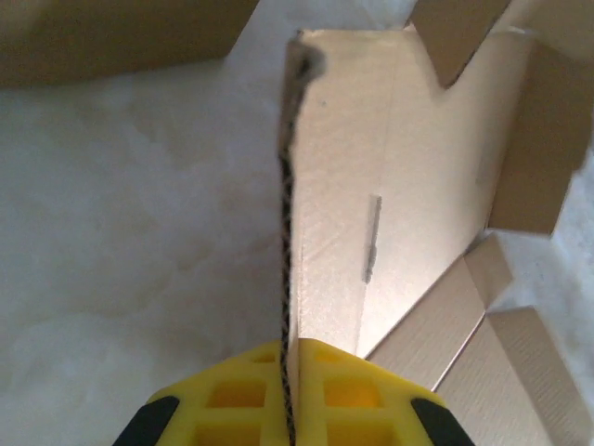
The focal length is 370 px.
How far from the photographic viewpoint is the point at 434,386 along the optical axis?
0.218 metres

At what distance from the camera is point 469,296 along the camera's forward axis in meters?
0.266

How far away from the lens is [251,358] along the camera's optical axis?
80mm

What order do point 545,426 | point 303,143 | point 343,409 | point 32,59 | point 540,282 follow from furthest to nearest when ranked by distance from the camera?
point 540,282, point 545,426, point 32,59, point 303,143, point 343,409

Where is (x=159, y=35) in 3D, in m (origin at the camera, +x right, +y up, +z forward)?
(-0.061, 0.088, 0.167)

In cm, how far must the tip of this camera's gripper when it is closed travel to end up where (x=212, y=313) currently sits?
8.2

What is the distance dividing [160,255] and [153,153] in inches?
1.96

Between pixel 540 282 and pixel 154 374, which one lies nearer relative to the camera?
pixel 154 374

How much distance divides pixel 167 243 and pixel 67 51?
0.088m

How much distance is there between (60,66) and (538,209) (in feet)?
1.005

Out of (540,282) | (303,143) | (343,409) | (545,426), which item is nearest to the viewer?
(343,409)

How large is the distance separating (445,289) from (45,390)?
9.07 inches

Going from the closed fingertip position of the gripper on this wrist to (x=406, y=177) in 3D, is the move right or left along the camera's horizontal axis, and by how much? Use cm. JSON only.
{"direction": "right", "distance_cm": 5.0}

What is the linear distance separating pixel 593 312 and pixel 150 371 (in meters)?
0.437

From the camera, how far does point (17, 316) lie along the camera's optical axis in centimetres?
12.9

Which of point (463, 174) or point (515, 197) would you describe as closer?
point (463, 174)

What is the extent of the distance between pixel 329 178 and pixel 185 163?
0.101 meters

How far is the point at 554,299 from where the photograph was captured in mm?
340

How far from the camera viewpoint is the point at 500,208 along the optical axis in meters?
0.286

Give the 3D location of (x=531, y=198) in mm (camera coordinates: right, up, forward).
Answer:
(177, 20, 267)

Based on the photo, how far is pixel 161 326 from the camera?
0.505 ft

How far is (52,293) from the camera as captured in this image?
0.450 ft

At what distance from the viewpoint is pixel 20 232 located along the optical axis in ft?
0.450

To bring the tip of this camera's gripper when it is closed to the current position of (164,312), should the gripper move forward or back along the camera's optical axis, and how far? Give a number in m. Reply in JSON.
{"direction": "forward", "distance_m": 0.063}

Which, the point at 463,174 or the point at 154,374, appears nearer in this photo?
the point at 154,374

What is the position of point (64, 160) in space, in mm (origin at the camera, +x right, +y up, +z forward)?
(-96, 28, 153)

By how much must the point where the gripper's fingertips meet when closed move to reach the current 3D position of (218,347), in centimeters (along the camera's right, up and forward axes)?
(-3.3, -2.1, 7.0)
